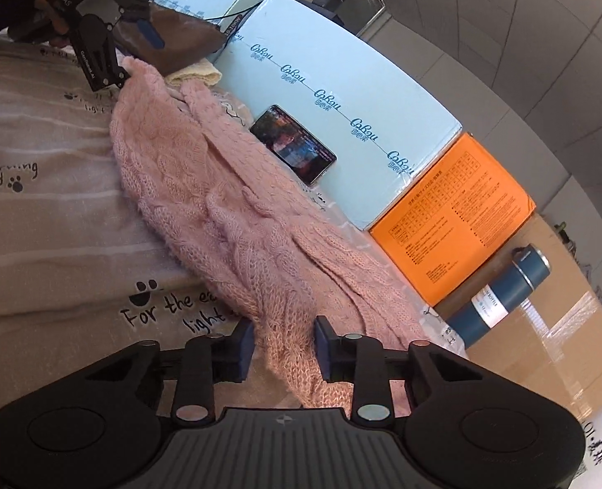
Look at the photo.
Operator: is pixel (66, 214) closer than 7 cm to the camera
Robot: No.
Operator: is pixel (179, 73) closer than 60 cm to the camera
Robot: Yes.
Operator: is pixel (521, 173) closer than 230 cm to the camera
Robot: No.
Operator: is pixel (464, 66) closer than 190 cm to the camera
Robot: No.
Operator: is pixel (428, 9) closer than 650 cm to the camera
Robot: Yes.
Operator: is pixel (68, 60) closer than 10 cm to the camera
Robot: No.
